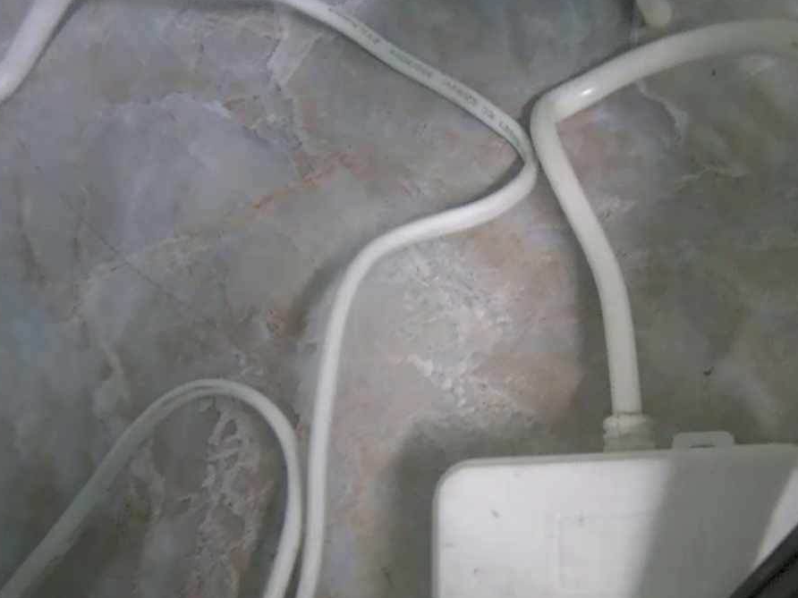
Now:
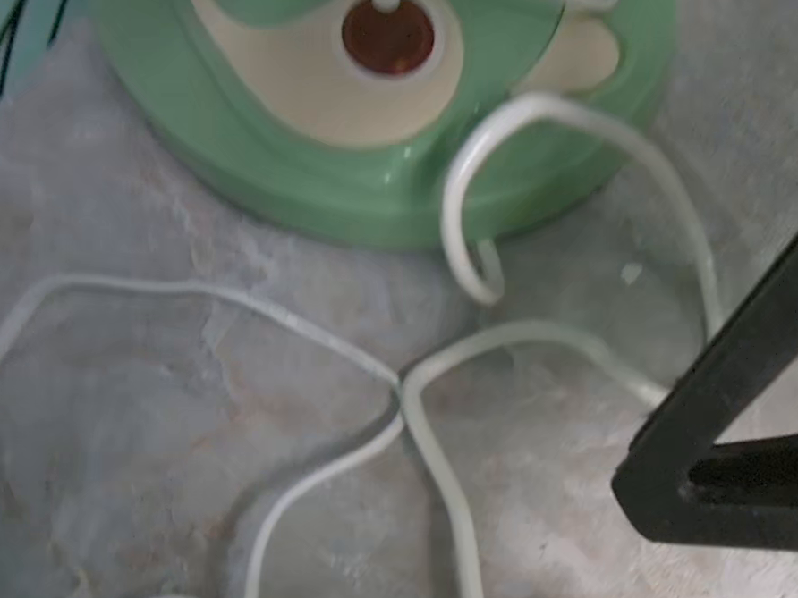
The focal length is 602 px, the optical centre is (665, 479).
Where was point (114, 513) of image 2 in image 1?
[156, 285]
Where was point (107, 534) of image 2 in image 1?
[147, 312]
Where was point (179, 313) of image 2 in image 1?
[240, 36]
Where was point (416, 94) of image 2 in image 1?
out of view
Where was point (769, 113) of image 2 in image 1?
out of view
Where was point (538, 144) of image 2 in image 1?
out of view
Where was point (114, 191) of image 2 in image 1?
out of view
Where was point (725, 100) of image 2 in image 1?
out of view
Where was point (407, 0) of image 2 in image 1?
out of view
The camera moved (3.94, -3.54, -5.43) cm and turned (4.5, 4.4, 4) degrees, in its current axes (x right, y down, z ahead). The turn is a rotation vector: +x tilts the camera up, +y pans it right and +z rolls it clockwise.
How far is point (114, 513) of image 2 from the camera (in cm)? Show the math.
In image 1: (156, 285)
Lens distortion: small, but non-square pixels can throw off triangulation
Depth ~ 19.8 cm
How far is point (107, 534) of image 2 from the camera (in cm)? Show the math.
In image 1: (147, 312)
Lens distortion: small, but non-square pixels can throw off triangulation
Depth ~ 19.6 cm
